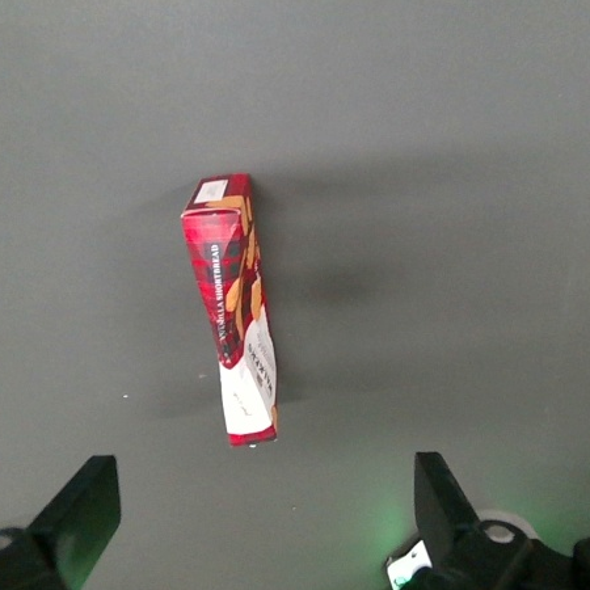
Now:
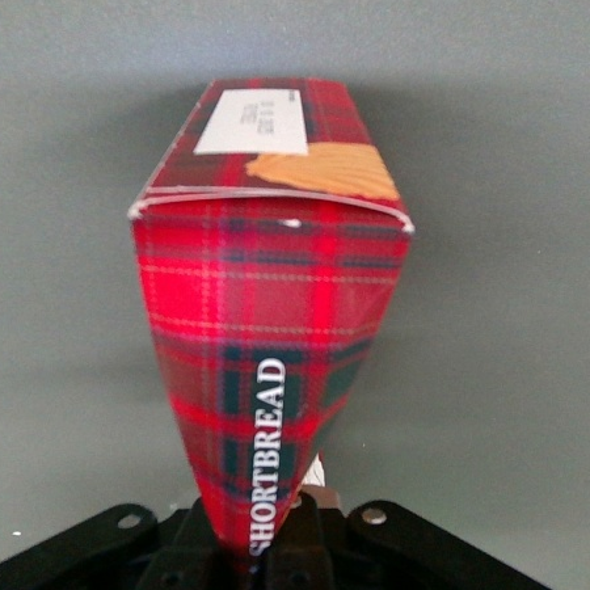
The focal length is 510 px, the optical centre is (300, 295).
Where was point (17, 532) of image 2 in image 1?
[126, 396]
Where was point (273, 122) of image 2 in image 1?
[215, 192]
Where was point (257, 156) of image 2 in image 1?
[208, 202]
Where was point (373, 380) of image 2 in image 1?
[287, 297]
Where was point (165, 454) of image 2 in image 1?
[196, 344]
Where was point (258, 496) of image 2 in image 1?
[215, 285]
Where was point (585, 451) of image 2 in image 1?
[405, 330]
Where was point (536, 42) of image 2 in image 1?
[317, 150]
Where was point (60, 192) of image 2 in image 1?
[147, 223]
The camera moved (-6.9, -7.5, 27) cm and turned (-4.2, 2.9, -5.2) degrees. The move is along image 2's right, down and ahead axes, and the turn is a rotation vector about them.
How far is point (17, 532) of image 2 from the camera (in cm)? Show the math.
Match in image 1: (126, 396)
Lens distortion: small
Corrected for the turn = (126, 396) rotated by (4.2, -2.9, 5.2) degrees = (92, 342)
Shift in y = 342 - 532 = -190 px
Pixels from centre = 342 - 295 = 47 px
Depth = (focal length × move down - pixels from centre × move ahead) / shift = (510 × (-7.5) - 47 × 27) / (-190) = (-3825 - 1269) / (-190) = -5094 / (-190) = 26.8 cm
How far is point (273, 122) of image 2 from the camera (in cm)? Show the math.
Match in image 1: (215, 192)
Lens distortion: small
Corrected for the turn = (215, 192) rotated by (4.2, -2.9, 5.2) degrees = (198, 143)
Shift in x = 198 - 273 = -75 px
Pixels from centre = 198 - 300 = -102 px
Depth = (focal length × move right - pixels from centre × move ahead) / shift = (510 × (-6.9) - (-102) × 27) / (-75) = (-3519 - (-2754)) / (-75) = -765 / (-75) = 10.2 cm
